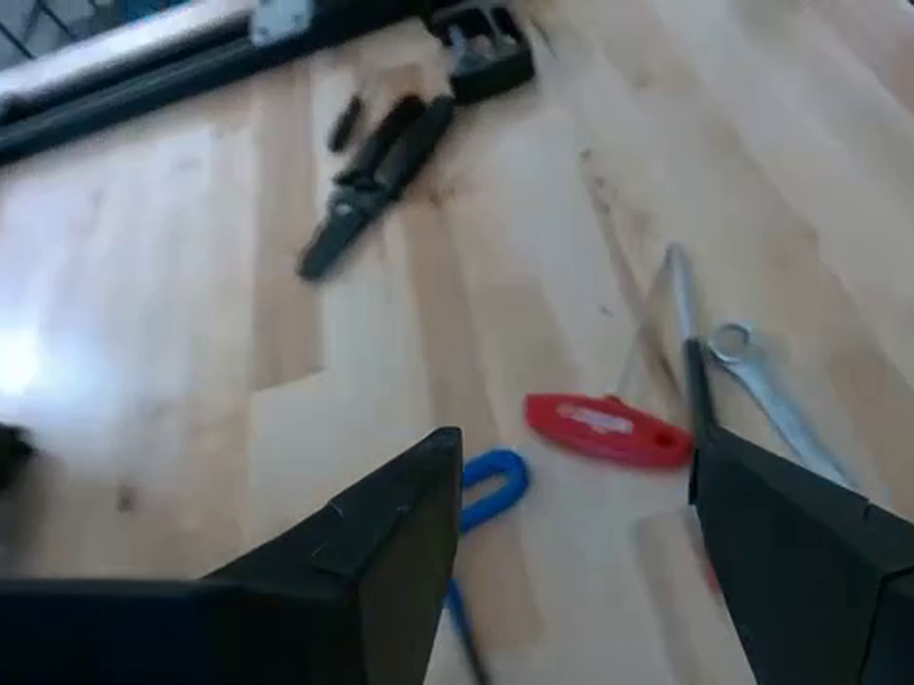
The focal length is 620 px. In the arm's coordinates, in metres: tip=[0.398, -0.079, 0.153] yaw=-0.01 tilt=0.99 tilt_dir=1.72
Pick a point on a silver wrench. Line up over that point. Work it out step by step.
Silver wrench: pixel (735, 349)
Where the gripper would land: (658, 627)
Error right in the image ≈ 0.050 m
Error up in the image ≈ 0.116 m
Image right, in the arm's axes = (cos(yaw), sin(yaw)) = (cos(-0.01), sin(-0.01)) = (1.000, -0.010)
Image up, in the arm's axes = (-sin(yaw), cos(yaw)) = (0.010, 1.000)
Move = error right * image right + error up * image up = 0.050 * (1.000, -0.010) + 0.116 * (0.010, 1.000) = (0.051, 0.116) m
Target = tip + move = (0.398, -0.079) + (0.051, 0.116) = (0.449, 0.037) m
Length of the move = sqrt(0.051^2 + 0.116^2) = 0.127 m
Lined up already (within 0.02 m)? 0.127 >= 0.02, so no
